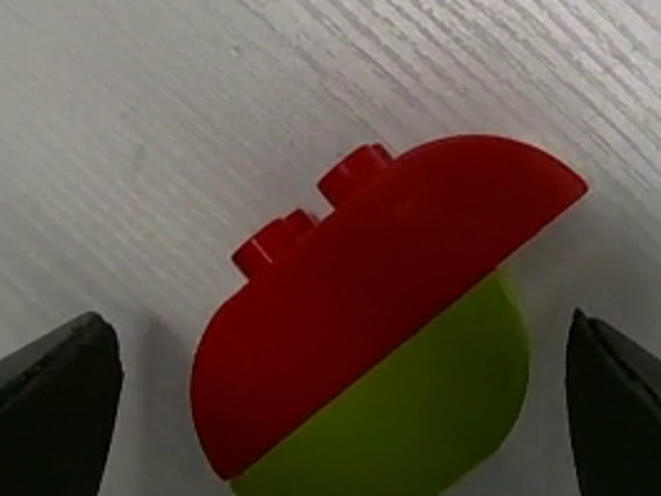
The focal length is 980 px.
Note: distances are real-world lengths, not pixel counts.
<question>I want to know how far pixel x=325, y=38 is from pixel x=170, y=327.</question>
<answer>5.5 centimetres</answer>
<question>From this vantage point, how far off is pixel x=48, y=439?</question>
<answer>12.0 centimetres</answer>
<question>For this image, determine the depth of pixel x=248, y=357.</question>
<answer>13.1 centimetres</answer>
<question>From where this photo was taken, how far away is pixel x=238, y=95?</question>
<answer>16.0 centimetres</answer>
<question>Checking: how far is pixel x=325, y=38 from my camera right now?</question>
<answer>15.7 centimetres</answer>
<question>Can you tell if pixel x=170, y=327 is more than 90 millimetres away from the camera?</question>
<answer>Yes</answer>
